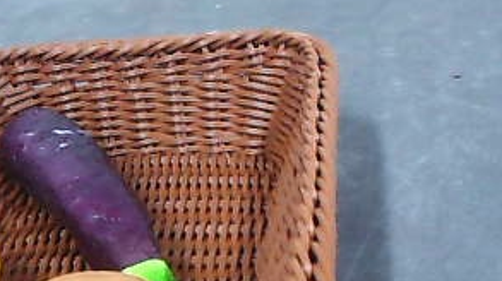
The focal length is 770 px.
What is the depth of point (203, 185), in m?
0.381
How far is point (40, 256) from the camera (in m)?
0.344
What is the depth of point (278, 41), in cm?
38.2
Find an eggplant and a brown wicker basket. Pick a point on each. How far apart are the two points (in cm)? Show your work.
Eggplant: pixel (48, 155), depth ~ 33.3 cm
Brown wicker basket: pixel (216, 122), depth ~ 39.8 cm
Difference across the image ~ 7.2 cm
Depth difference = 39.8 - 33.3 = 6.5 cm
Total distance = sqrt(difference across the image**2 + depth difference**2) = sqrt(7.2**2 + 6.5**2) = 9.7 cm
